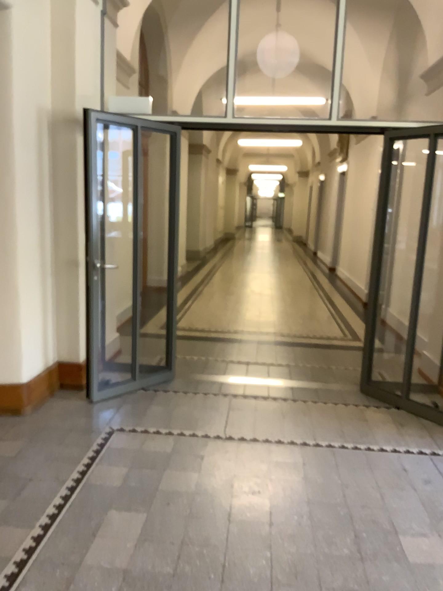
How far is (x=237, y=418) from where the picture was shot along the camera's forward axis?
11.7 ft

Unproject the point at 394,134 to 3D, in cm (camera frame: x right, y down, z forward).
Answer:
(135, -120, 388)

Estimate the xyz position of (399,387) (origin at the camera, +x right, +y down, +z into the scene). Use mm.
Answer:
(1467, 812, 4105)

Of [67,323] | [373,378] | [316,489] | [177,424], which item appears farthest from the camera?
[373,378]

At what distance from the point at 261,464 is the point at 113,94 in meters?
3.35

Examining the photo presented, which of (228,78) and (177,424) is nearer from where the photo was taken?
(177,424)

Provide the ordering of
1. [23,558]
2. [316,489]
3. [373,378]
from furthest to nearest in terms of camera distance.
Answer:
1. [373,378]
2. [316,489]
3. [23,558]

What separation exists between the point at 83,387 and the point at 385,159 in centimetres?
292

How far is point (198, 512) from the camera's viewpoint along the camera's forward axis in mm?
2475

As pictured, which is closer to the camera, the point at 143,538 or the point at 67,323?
the point at 143,538

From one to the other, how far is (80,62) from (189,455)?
2.87 meters

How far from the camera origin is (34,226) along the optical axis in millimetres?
3562

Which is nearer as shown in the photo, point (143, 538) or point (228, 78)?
point (143, 538)

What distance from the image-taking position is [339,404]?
12.8 ft

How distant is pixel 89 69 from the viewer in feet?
12.4

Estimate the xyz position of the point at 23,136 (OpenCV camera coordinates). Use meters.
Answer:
(-1.30, -1.00, 3.29)

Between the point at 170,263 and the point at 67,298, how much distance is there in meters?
0.91

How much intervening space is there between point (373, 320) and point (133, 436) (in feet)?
7.01

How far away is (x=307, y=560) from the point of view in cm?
218

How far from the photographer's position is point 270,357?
4953 millimetres

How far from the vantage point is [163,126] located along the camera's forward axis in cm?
393

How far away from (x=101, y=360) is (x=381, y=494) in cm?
228

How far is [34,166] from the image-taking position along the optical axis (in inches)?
139
